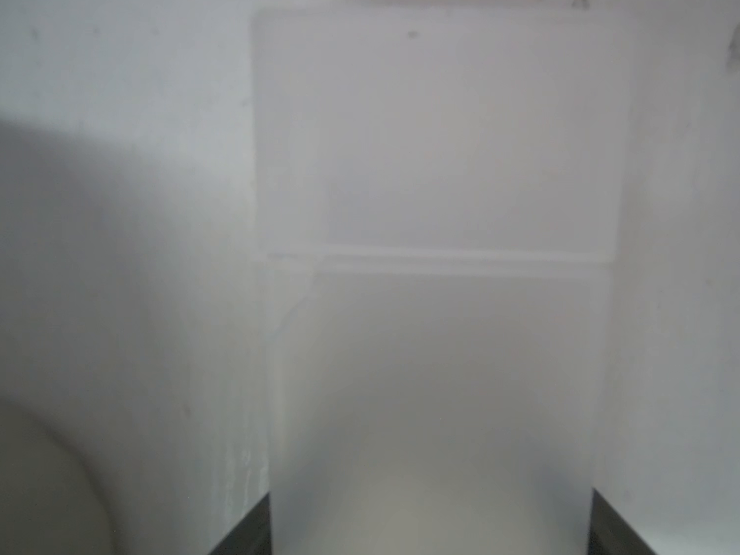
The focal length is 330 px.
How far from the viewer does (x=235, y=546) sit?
65 millimetres

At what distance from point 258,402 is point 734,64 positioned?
151 mm

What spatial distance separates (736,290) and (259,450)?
0.461 feet

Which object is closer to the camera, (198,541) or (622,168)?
(622,168)

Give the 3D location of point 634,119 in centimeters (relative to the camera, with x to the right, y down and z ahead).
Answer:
(6.9, -3.8, 8.2)

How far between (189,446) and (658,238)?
144 millimetres

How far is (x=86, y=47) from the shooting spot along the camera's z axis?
0.296ft

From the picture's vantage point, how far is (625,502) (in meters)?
0.091

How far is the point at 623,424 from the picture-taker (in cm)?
8.9

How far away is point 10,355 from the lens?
0.334 feet

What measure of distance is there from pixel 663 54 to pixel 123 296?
0.503 feet

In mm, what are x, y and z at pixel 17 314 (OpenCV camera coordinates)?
(-98, 10, 100)

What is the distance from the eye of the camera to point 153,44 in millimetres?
89

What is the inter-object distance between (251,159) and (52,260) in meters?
0.061

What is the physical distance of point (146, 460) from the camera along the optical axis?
104mm

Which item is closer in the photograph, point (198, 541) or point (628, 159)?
point (628, 159)

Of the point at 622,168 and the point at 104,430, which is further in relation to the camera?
the point at 104,430

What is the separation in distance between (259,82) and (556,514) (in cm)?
13.1

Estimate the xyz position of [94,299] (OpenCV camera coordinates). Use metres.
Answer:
(-0.075, 0.006, 0.097)

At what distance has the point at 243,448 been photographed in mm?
101

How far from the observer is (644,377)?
0.087 metres
